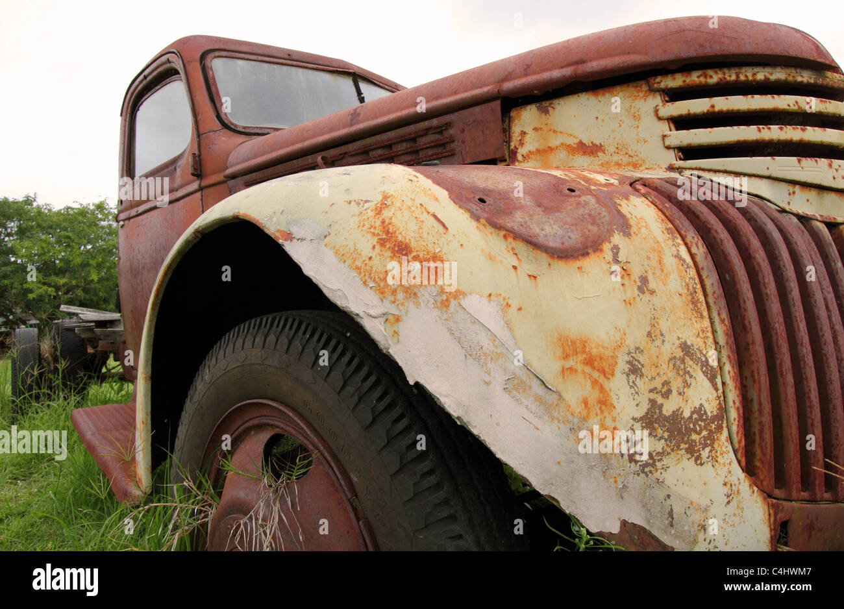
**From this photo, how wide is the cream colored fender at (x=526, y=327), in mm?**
445 millimetres

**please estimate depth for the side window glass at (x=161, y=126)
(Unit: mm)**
2891 millimetres

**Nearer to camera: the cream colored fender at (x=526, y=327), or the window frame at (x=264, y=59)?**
The cream colored fender

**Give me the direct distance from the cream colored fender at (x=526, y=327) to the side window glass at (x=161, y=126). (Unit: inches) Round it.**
90 inches

